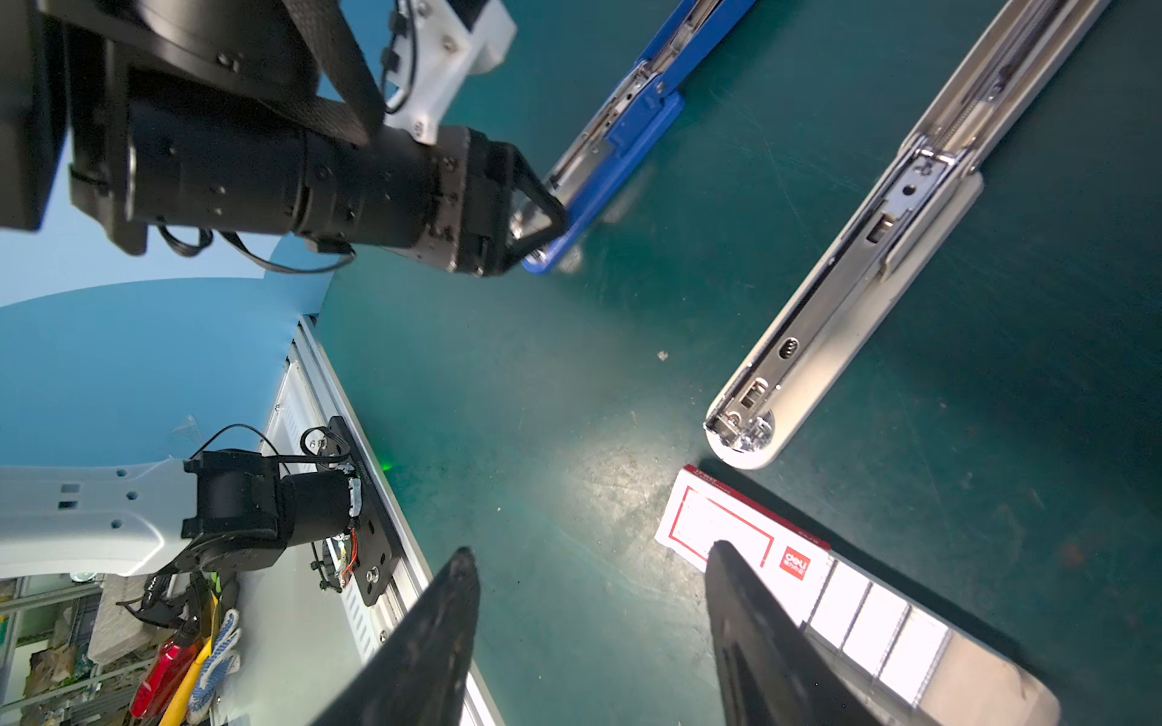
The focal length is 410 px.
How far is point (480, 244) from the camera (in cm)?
20.4
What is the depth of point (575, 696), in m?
0.246
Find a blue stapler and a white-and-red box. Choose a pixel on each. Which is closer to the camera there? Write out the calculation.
Blue stapler: pixel (639, 112), depth ≈ 23.6 cm
White-and-red box: pixel (708, 515), depth ≈ 19.6 cm
Compare the depths: 19.6 < 23.6
Answer: white-and-red box
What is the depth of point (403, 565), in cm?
37.3
